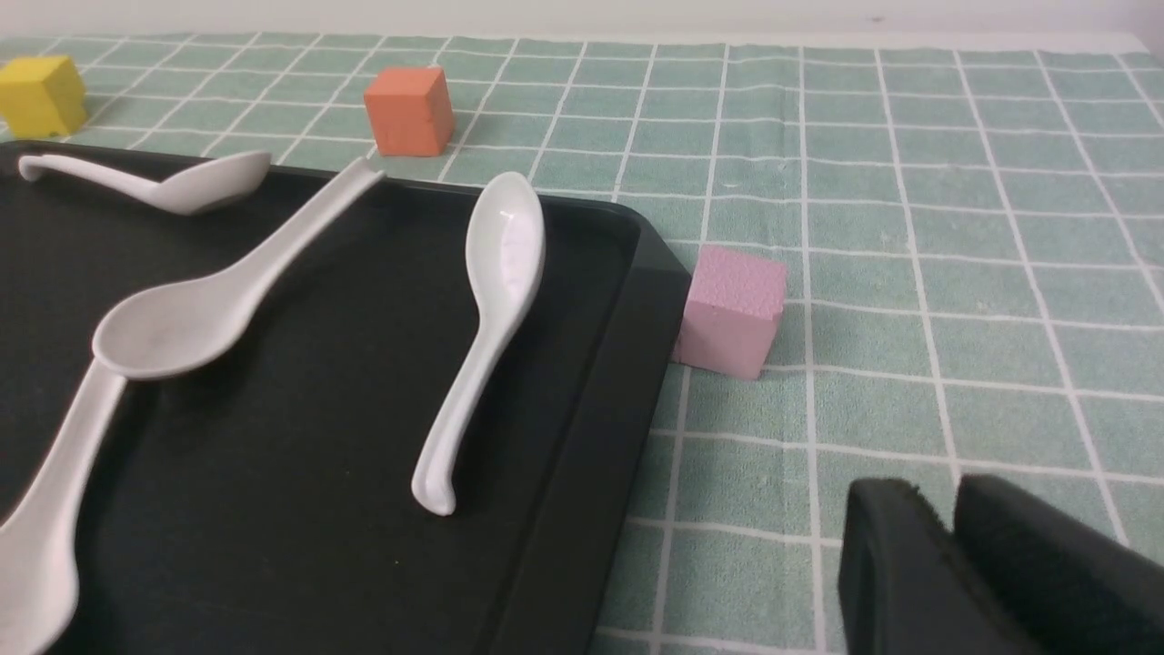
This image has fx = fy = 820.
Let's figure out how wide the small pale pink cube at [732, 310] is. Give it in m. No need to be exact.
0.03 meters
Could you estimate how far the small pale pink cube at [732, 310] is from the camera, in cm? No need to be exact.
29 centimeters
